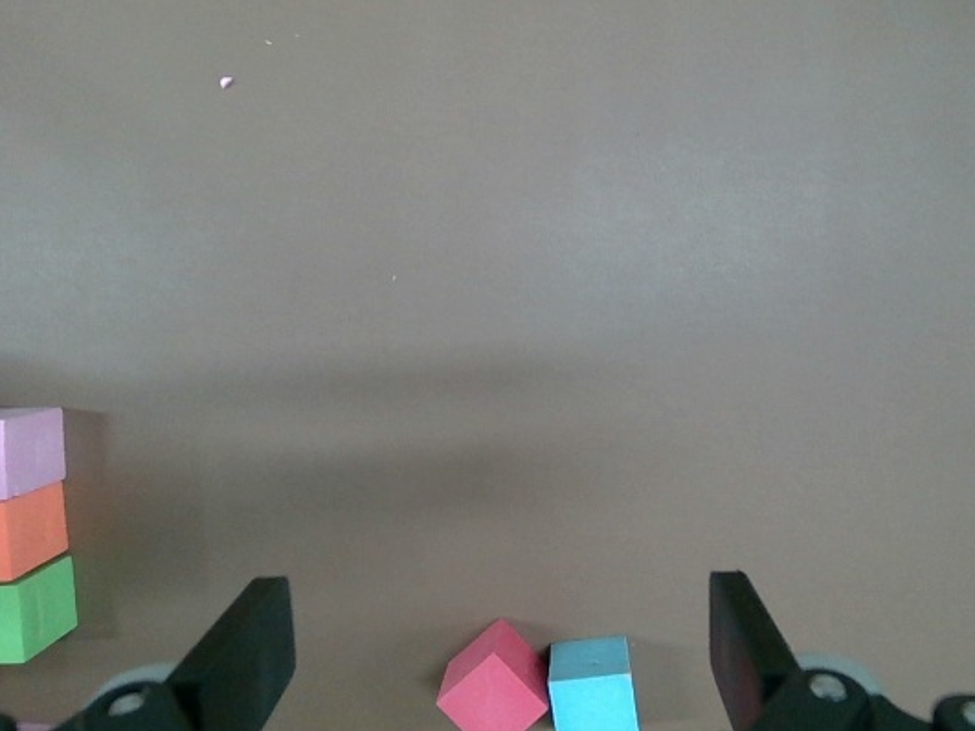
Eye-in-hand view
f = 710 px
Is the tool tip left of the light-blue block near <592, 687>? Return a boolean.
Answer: True
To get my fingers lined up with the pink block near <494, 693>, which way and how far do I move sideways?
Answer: 2.6 cm to the left or so.
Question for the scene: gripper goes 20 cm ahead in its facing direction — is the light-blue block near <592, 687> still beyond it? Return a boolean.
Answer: True
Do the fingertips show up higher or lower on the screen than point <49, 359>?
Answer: The fingertips are lower in the frame.
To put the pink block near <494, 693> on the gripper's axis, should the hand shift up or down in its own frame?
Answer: Move the gripper down.
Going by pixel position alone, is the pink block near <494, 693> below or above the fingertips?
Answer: In the picture, the pink block near <494, 693> is below the fingertips.
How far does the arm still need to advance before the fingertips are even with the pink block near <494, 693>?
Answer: The pink block near <494, 693> is 32.8 cm ahead.
